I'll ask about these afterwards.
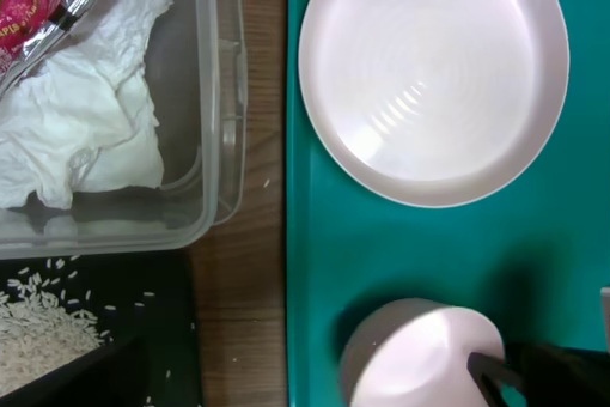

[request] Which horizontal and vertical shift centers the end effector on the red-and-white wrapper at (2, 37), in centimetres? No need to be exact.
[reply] Left by 18 cm, up by 7 cm.
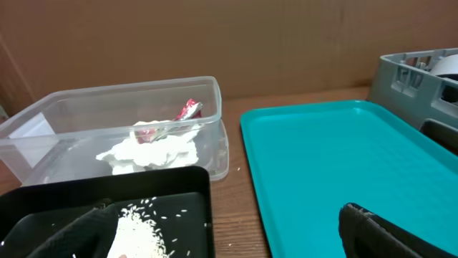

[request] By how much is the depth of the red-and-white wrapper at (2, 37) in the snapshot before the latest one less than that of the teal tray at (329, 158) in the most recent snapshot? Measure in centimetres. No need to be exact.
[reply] 17 cm.
